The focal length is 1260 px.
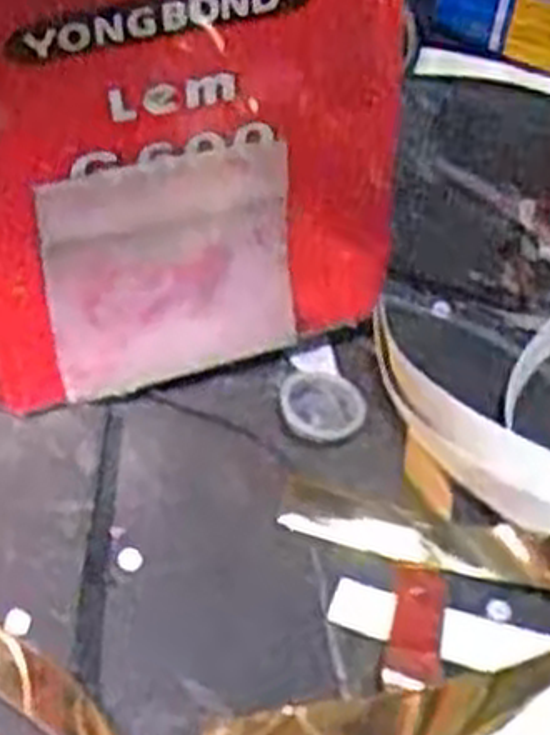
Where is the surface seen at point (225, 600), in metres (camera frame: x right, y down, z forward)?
(-0.025, 0.116, 0.643)

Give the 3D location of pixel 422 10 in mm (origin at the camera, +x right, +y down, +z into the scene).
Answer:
(112, -269, 937)

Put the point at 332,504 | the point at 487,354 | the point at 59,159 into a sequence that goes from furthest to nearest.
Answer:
1. the point at 487,354
2. the point at 332,504
3. the point at 59,159

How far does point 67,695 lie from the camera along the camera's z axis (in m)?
0.60

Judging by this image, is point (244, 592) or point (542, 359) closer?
point (244, 592)

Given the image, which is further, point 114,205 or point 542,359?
point 542,359

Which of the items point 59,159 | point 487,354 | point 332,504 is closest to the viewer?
point 59,159

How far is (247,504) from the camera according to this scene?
0.67 metres

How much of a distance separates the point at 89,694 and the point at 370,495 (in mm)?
175

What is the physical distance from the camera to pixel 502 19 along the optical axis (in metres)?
0.90

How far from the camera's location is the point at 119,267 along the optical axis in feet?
2.17

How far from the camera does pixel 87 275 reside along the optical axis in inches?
26.02

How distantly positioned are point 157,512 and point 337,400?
0.12 metres

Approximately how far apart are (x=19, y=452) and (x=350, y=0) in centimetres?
29.2

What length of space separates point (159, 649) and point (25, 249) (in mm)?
209

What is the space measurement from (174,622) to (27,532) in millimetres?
88

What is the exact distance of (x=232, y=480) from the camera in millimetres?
675

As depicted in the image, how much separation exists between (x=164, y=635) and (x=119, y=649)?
23 millimetres

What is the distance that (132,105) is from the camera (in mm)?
588

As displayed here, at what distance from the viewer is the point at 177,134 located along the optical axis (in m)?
0.61

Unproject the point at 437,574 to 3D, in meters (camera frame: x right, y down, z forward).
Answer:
(0.081, 0.103, 0.652)

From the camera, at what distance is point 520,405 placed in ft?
2.37

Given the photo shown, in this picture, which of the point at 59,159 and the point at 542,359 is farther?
the point at 542,359
